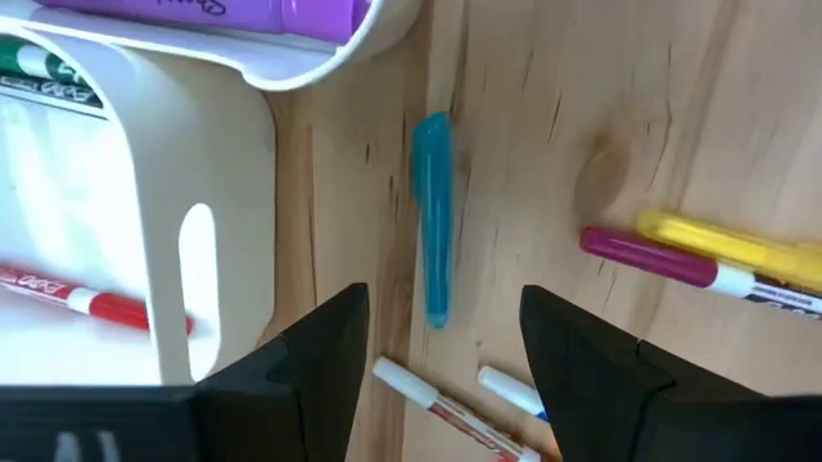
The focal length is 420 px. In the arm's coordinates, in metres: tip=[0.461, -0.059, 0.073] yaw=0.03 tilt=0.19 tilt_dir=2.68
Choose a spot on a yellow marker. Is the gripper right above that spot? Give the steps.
Yellow marker: at (786, 262)
Spot straight below the gripper: (464, 244)
Offset right in the picture ≈ 0.111 m
Offset up in the picture ≈ 0.001 m
Picture right, in the arm's axes = (cos(yaw), sin(yaw)) = (cos(0.03), sin(0.03)) = (1.000, 0.030)
Picture up, in the arm's axes = (-sin(yaw), cos(yaw)) = (-0.030, 1.000)
Move = offset right × picture right + offset up × picture up = 0.111 × (1.000, 0.030) + 0.001 × (-0.030, 1.000) = (0.111, 0.004) m
Target = tip + move = (0.461, -0.059) + (0.111, 0.004) = (0.572, -0.055) m
Distance to move = √(0.111² + 0.004²) = 0.111 m
Lined up (within 0.02 m)? 0.111 ≥ 0.02, so no
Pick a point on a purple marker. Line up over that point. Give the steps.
Purple marker: at (326, 19)
Spot straight below the gripper: (464, 244)
Offset right in the picture ≈ -0.042 m
Offset up in the picture ≈ 0.078 m
Picture right, in the arm's axes = (cos(yaw), sin(yaw)) = (cos(0.03), sin(0.03)) = (1.000, 0.030)
Picture up, in the arm's axes = (-sin(yaw), cos(yaw)) = (-0.030, 1.000)
Move = offset right × picture right + offset up × picture up = -0.042 × (1.000, 0.030) + 0.078 × (-0.030, 1.000) = (-0.044, 0.077) m
Target = tip + move = (0.461, -0.059) + (-0.044, 0.077) = (0.417, 0.018) m
Distance to move = √((-0.044)² + 0.077²) = 0.089 m
Lined up already (within 0.02 m)? 0.089 ≥ 0.02, so no
